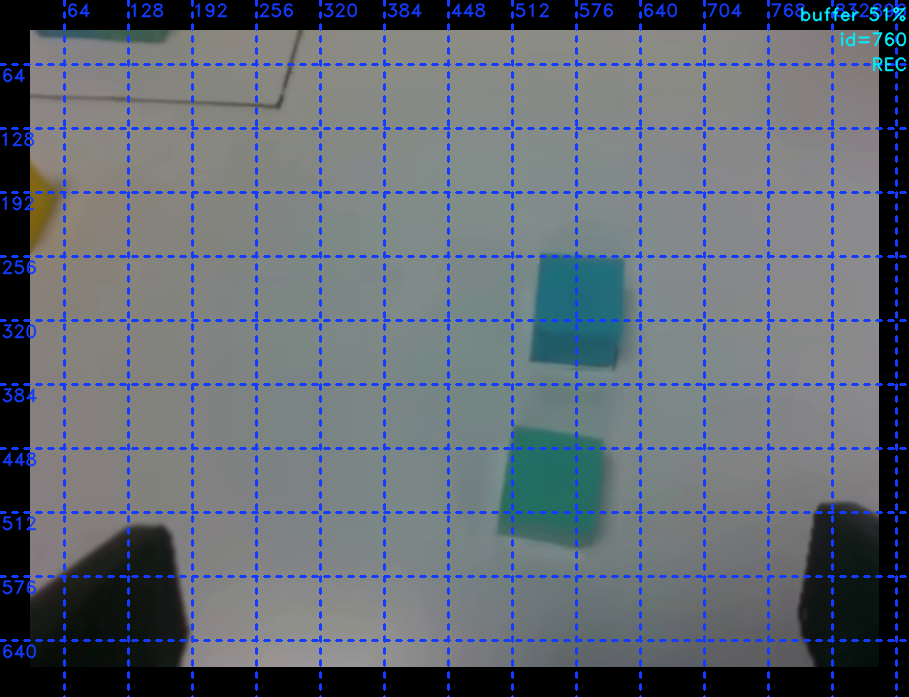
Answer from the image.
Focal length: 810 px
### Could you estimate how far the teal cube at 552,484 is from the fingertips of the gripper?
20.9 centimeters.

